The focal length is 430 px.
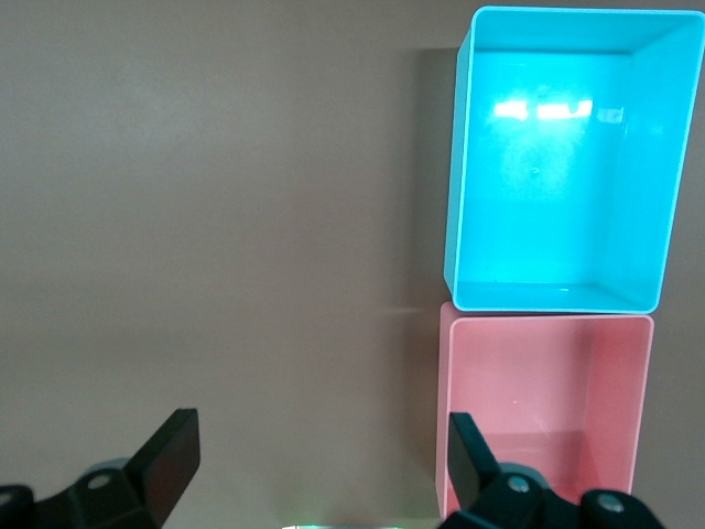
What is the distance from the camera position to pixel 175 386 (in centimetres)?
60.8

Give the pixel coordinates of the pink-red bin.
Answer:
(445, 418)

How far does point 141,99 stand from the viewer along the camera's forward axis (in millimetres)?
533

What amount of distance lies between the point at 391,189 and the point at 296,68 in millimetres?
190

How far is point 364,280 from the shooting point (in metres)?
0.58

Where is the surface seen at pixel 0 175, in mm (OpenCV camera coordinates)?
(-461, -118, 549)

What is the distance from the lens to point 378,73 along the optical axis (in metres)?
0.53

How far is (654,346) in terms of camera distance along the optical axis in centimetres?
60.3

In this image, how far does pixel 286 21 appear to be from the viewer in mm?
517

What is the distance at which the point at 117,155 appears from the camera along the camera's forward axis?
1.793ft

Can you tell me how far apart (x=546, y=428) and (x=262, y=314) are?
448mm

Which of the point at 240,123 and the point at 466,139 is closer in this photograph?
the point at 466,139

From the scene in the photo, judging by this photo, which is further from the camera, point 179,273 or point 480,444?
point 179,273

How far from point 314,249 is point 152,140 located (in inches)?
9.83

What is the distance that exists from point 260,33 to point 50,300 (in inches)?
17.92

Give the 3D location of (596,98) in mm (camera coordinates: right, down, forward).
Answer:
(308, -214, 538)

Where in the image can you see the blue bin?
[454, 166]

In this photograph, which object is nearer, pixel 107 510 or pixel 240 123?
pixel 107 510

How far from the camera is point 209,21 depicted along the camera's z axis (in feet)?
1.70
